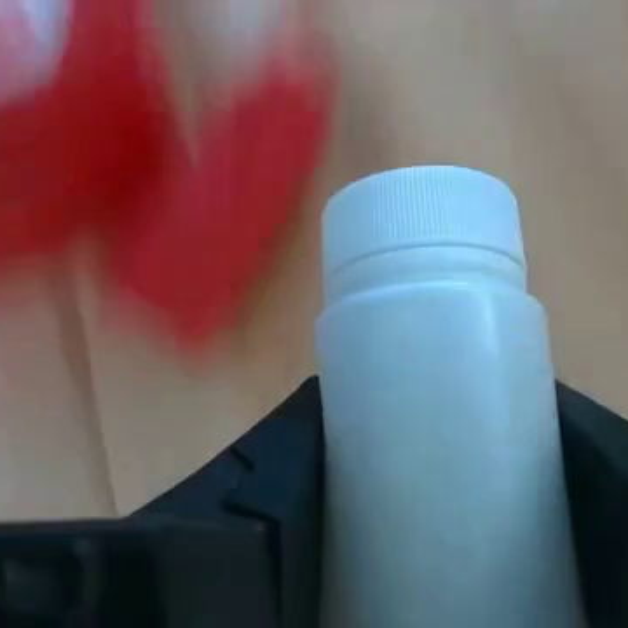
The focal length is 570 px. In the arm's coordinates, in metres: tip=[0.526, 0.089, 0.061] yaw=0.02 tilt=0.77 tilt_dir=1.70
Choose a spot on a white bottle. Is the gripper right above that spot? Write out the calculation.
White bottle: at (433, 435)
Where the gripper would land: (449, 412)
Offset right in the image ≈ -0.001 m
Offset up in the image ≈ -0.011 m
Image right, in the arm's axes = (cos(yaw), sin(yaw)) = (cos(0.02), sin(0.02)) = (1.000, 0.020)
Image up, in the arm's axes = (-sin(yaw), cos(yaw)) = (-0.020, 1.000)
Move = offset right × image right + offset up × image up = -0.001 × (1.000, 0.020) + (-0.011) × (-0.020, 1.000) = (-0.001, -0.011) m
Target = tip + move = (0.526, 0.089) + (-0.001, -0.011) = (0.525, 0.078) m
Length of the move = √((-0.001)² + (-0.011)²) = 0.011 m
Lined up (within 0.02 m)? 0.011 < 0.02, so yes
